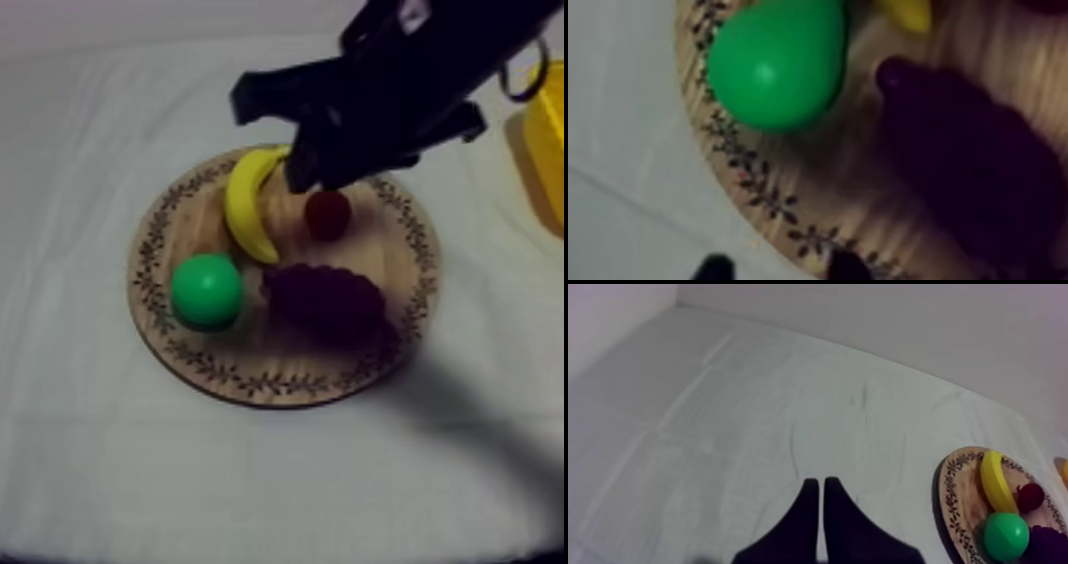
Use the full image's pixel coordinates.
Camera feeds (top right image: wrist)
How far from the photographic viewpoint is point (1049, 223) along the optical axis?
10.67 inches

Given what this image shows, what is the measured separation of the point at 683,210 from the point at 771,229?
6.6 centimetres

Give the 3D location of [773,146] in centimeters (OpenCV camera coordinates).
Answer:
(-2.5, 0.4, 34.8)

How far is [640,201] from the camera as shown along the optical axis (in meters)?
0.39

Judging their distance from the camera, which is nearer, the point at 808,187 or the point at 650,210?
the point at 808,187

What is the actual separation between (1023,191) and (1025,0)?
3.47 inches

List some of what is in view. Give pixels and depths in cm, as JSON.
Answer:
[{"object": "pear", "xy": [781, 54], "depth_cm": 29.0}]

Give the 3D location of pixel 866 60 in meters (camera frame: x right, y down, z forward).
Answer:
(0.026, -0.043, 0.332)

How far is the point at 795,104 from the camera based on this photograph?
0.30m

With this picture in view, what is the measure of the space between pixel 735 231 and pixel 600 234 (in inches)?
4.18

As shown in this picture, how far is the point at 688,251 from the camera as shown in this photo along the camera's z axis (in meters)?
0.38

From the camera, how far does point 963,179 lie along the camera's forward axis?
10.69 inches

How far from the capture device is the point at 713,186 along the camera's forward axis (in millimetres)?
372

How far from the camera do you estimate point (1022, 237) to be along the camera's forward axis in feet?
0.88

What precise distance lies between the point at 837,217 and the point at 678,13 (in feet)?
0.49

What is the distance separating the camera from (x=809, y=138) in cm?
34.3

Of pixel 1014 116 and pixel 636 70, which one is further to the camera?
pixel 636 70

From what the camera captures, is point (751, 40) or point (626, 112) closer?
point (751, 40)
